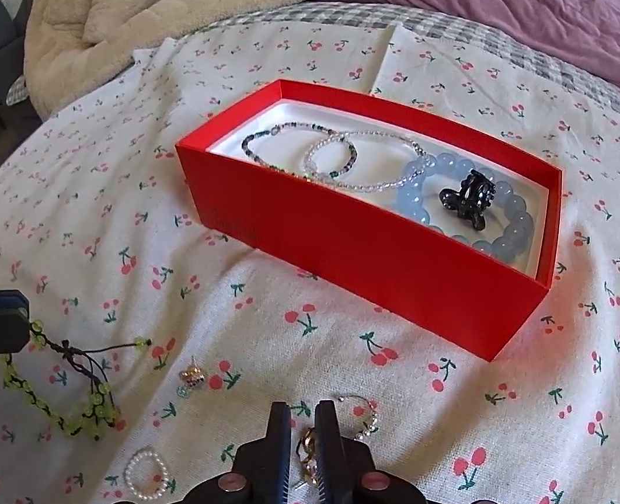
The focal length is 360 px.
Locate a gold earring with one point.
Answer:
[310, 452]

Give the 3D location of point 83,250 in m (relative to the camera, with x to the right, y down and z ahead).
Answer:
(-0.145, -0.007, 0.199)

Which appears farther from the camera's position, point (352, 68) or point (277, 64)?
point (277, 64)

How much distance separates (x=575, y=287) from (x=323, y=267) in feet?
0.456

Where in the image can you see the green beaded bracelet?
(60,386)

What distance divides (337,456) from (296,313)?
81 mm

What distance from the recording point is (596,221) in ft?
0.598

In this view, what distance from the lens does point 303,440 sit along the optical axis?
4.90 inches

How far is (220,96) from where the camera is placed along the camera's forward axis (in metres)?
0.307

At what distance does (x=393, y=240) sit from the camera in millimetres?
132

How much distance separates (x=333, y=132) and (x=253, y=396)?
0.148 metres

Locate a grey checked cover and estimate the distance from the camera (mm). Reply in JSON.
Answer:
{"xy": [561, 68], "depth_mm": 315}

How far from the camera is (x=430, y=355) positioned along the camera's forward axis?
0.143m

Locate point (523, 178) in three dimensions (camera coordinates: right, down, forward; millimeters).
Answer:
(111, -43, 164)

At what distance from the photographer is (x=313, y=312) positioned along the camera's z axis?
0.157 m

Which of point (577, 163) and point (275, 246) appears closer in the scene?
point (275, 246)

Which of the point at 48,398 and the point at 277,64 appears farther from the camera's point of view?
the point at 277,64

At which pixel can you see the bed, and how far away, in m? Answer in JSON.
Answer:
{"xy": [594, 376], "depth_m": 0.123}

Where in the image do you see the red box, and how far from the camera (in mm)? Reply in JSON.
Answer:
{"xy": [361, 254], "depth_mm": 147}

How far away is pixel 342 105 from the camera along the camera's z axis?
8.07 inches

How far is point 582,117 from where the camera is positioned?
0.250m

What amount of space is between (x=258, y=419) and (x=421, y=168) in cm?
13.7
